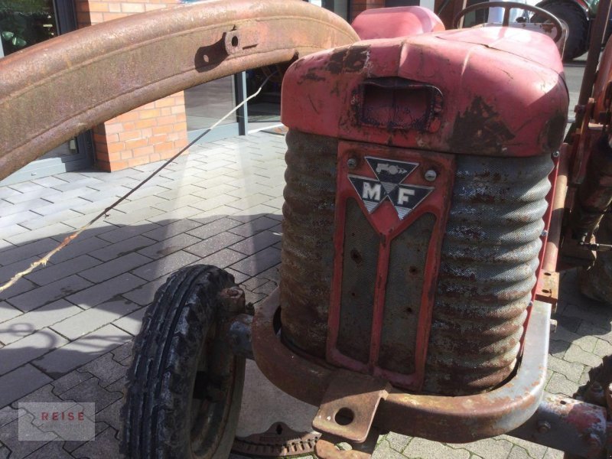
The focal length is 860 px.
From where this photo was taken, how far away is the red tractor hood? Report lengths in metres. No need to be exact. Format: JSON
Answer: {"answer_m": 1.4}
From where this photo was taken, how far away is the mf logo badge? Report lengths in metres. No need to be exact. Format: JSON
Answer: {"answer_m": 1.4}
From where this photo was taken, how far away is the radiator grille at pixel [464, 268]? Report lengths in metres. No need to be exact. Format: JSON
Answer: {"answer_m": 1.4}
From where this photo was taken, how far away is the point at [541, 313]? Report lengths in metres. No need to be exact. Format: JSON
Answer: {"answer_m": 1.7}
From where this photo was taken, how far away is the point at [11, 73]? Report lengths in metres. No need to be exact. Format: JSON
Answer: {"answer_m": 1.2}
From where this photo was taken, how far away is the grille mesh screen at pixel [486, 271]? Report lengths in metres. No need to be exact. Format: JSON
Answer: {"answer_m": 1.4}
